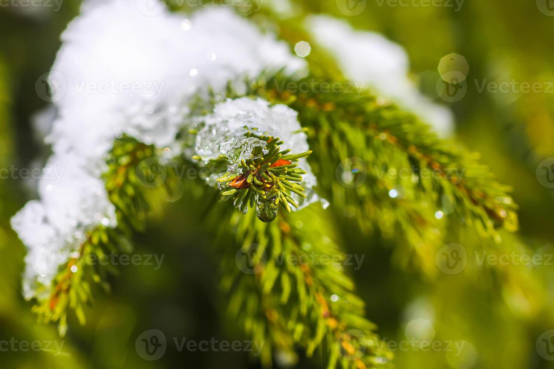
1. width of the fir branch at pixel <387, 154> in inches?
1.5
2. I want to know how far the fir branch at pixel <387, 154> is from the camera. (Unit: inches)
5.8
